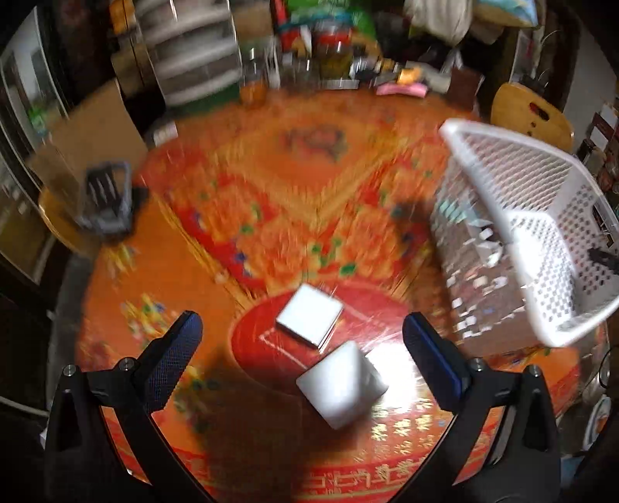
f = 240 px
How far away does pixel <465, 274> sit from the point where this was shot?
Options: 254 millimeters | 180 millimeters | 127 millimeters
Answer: 180 millimeters
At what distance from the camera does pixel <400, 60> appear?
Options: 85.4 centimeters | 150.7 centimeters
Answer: 85.4 centimeters
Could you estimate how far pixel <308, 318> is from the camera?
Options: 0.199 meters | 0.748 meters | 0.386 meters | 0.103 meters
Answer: 0.199 meters
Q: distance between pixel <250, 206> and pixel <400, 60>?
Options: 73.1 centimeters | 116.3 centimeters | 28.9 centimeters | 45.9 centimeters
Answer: 116.3 centimeters
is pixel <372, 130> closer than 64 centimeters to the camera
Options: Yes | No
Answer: Yes
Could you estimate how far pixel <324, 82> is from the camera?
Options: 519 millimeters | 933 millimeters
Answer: 519 millimeters
